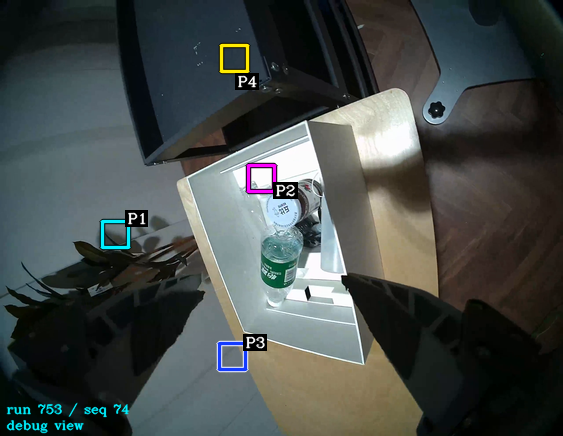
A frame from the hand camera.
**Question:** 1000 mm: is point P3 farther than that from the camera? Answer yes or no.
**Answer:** Yes

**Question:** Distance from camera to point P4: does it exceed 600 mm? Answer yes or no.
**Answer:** No

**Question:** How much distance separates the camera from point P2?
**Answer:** 367 mm

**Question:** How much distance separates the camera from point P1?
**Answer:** 1423 mm

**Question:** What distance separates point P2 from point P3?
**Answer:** 2053 mm

